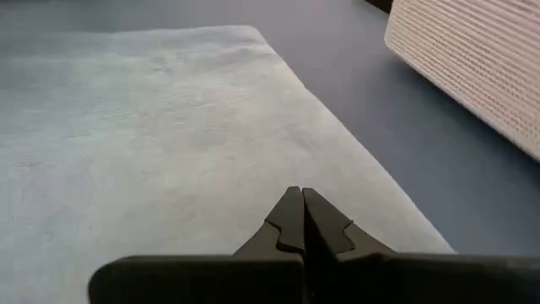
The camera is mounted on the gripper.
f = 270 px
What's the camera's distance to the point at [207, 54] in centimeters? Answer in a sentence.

The camera is 28.9 centimeters from the point at [207, 54].

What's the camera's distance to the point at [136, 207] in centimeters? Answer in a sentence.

The camera is 16.8 centimeters from the point at [136, 207].

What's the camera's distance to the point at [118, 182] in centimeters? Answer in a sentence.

The camera is 17.9 centimeters from the point at [118, 182].

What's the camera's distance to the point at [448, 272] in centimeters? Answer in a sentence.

The camera is 3.4 centimeters from the point at [448, 272].

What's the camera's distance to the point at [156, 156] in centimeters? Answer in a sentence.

The camera is 19.5 centimeters from the point at [156, 156].

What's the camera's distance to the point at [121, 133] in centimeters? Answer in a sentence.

The camera is 20.7 centimeters from the point at [121, 133].

